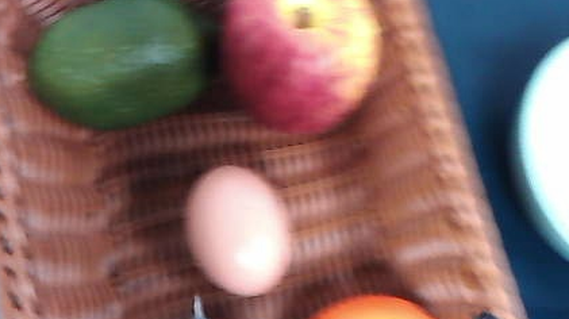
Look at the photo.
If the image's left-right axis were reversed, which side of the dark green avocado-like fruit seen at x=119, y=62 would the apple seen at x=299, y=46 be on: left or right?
Left
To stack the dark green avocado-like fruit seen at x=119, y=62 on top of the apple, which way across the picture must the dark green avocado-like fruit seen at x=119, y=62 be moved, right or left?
Right
